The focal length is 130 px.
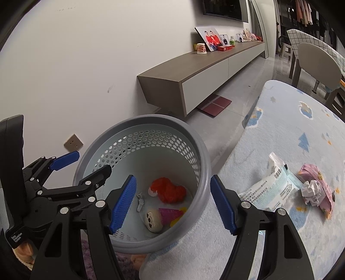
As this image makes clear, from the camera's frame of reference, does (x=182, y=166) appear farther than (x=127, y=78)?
No

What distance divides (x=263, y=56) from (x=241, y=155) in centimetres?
302.4

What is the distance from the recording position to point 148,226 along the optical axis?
33.7 centimetres

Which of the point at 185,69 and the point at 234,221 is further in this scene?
the point at 185,69

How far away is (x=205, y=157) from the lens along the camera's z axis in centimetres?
18.5

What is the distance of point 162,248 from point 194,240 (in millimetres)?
42

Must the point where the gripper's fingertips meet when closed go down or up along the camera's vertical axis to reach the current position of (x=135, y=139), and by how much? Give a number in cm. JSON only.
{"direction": "up", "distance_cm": 5.4}

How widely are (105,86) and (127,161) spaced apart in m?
0.473

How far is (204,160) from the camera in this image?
0.595 ft

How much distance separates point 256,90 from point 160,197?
1304 millimetres

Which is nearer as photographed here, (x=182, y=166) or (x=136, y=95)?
(x=182, y=166)

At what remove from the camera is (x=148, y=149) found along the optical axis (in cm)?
34.0

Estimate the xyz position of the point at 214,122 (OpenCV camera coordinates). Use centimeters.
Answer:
(28.4, -16.5, 85.8)

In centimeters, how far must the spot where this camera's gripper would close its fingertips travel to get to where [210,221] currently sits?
8.0

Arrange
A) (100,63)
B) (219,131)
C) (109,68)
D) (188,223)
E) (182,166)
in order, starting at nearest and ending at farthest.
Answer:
(188,223), (182,166), (100,63), (109,68), (219,131)

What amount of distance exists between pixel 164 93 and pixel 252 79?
1.235 m

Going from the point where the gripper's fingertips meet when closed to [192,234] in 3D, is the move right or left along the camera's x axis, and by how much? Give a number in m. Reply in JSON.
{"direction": "right", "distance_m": 0.024}

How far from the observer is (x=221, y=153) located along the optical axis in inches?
28.18

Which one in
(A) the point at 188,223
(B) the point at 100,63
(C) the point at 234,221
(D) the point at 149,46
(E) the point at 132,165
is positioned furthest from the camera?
(D) the point at 149,46

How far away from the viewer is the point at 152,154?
0.349 metres

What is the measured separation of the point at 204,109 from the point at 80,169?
89.9cm

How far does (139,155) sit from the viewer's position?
0.348m

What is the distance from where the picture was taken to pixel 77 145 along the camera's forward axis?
57.5 centimetres

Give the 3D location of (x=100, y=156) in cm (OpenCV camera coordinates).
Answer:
(-17.2, 2.2, 28.0)

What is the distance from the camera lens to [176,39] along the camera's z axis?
69.8 centimetres

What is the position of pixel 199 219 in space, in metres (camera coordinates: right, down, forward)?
(0.035, 0.095, 0.153)

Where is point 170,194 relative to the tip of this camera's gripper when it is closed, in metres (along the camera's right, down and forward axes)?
(-0.008, 0.105, 0.247)
